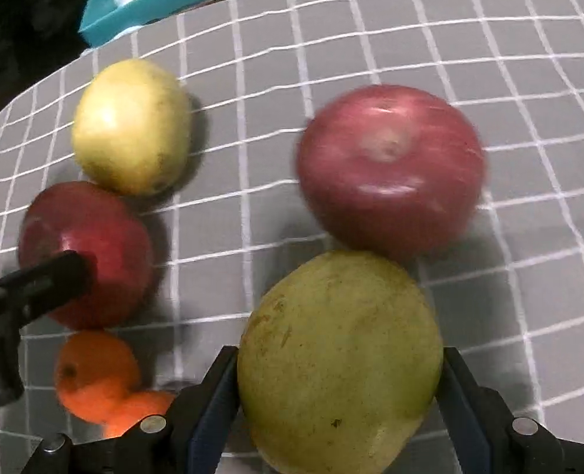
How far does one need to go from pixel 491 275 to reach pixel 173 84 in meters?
0.184

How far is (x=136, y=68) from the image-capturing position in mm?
165

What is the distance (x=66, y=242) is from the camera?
5.43 inches

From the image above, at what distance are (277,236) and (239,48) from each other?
13.5 centimetres

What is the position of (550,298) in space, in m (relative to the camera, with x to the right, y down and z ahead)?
(0.114, 0.026, 0.130)

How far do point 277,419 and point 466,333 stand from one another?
0.092 m

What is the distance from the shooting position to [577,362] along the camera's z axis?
116 millimetres

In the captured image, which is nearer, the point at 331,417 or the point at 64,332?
the point at 331,417

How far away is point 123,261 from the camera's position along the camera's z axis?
0.503 feet

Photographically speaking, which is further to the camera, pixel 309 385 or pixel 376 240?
pixel 376 240

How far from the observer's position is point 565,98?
15.8 centimetres

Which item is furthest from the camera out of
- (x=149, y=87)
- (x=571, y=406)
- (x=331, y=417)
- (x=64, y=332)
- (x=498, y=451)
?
(x=64, y=332)

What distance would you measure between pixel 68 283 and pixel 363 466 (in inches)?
4.72

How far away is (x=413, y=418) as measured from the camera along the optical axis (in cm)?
8.9

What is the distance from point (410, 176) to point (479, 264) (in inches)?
2.66

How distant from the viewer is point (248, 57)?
0.709 feet

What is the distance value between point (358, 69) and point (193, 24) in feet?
0.416

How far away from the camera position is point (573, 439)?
0.336 feet

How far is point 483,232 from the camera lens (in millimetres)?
151

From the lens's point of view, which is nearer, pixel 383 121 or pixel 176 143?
pixel 383 121

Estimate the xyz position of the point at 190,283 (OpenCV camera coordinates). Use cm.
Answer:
(-5.2, 2.3, 17.8)

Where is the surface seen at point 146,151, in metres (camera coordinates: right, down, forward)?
(-0.071, -0.042, 0.164)

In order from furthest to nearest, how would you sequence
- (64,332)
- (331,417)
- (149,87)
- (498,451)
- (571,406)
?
(64,332), (149,87), (571,406), (331,417), (498,451)
